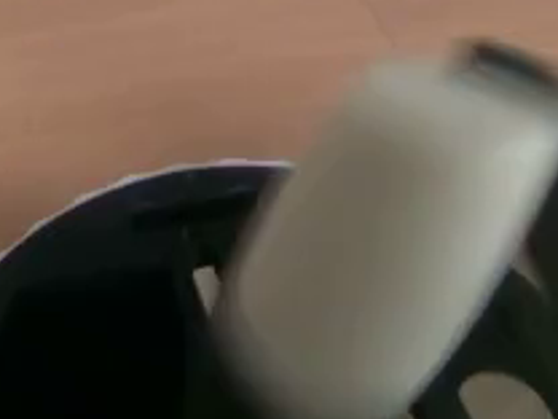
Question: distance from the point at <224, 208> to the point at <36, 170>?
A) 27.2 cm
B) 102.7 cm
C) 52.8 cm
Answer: A

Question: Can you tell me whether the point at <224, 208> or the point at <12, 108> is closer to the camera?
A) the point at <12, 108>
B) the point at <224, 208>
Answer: B

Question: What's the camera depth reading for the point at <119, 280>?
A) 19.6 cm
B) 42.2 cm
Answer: A

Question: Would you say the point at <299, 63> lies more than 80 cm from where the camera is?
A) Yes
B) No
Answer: B

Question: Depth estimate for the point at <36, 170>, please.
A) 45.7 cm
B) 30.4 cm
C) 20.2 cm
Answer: A

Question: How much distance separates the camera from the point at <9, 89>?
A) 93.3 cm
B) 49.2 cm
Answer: B

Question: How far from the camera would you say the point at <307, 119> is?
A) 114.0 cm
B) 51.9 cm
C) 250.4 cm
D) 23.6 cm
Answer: B

